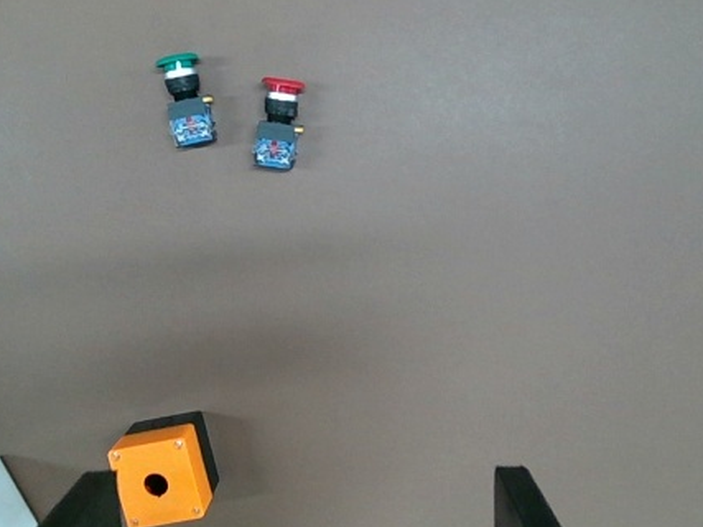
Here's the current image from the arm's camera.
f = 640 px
From the hand camera, give the red cap's vertical offset from the gripper centerline. Answer in meters. No need to be exact. Count down as positive.
-0.15

Give me the side offset to the red cap, measured from the fingertips. Answer in meters. No need to be exact. Positive means right.
-0.05

How far should the end effector advance along its axis to be level with the red cap (meters)? No need to be exact.
0.40

